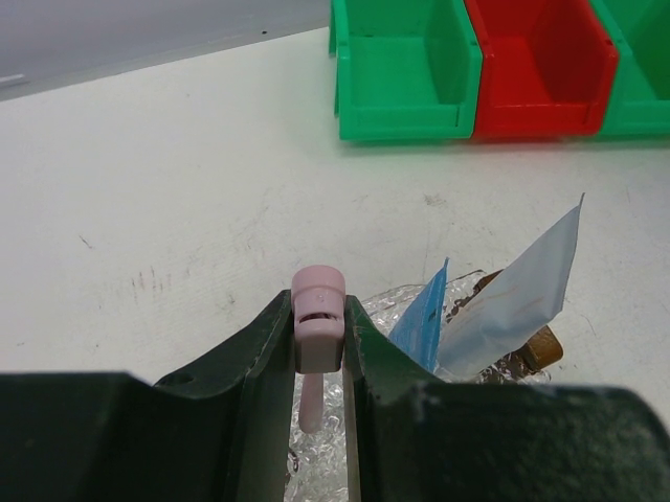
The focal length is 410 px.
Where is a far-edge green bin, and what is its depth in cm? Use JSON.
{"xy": [408, 54], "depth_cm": 45.0}
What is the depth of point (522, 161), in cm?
39.2
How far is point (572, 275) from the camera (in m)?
0.338
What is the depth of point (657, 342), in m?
0.315
